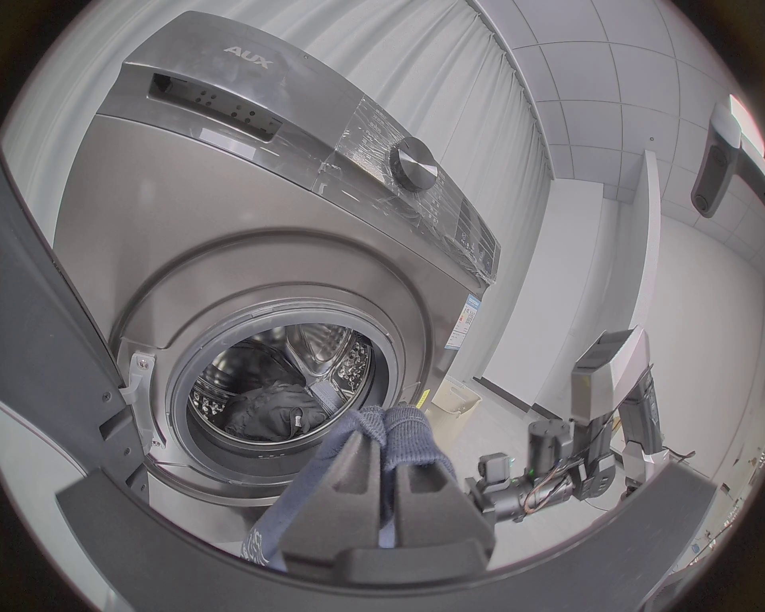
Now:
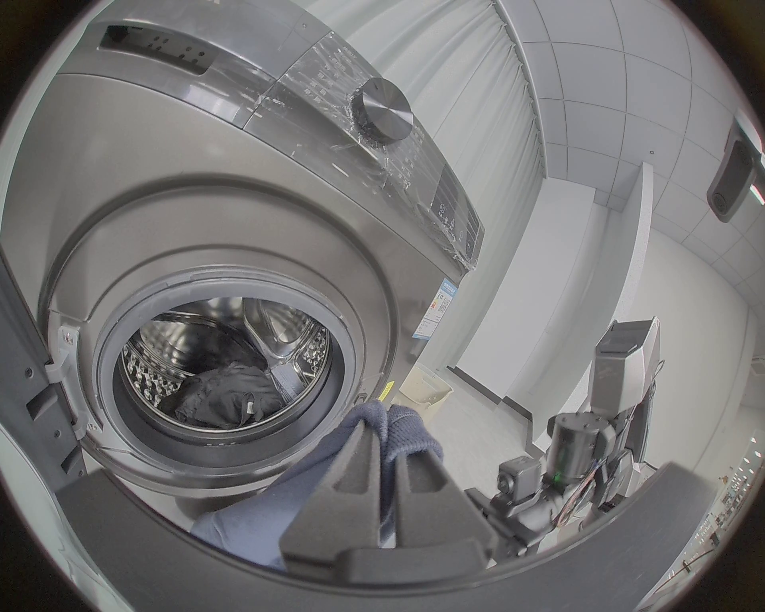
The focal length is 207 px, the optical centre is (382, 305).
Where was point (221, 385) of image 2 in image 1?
[268, 402]
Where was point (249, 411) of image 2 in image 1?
[297, 424]
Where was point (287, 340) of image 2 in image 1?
[323, 358]
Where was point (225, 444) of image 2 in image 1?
[275, 455]
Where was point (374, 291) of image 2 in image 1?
[412, 311]
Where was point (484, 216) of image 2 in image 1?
[497, 226]
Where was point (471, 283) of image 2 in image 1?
[493, 292]
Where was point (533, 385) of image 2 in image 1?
[562, 389]
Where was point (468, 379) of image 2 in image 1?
[495, 389]
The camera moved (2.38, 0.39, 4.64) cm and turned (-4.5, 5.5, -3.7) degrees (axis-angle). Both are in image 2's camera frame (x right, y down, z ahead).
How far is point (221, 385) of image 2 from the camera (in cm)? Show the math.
Same point in image 1: (268, 402)
Lens distortion: too large to triangulate
Depth ≈ 33.1 cm
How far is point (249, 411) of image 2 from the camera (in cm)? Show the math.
Same point in image 1: (297, 424)
Lens distortion: too large to triangulate
Depth ≈ 30.8 cm
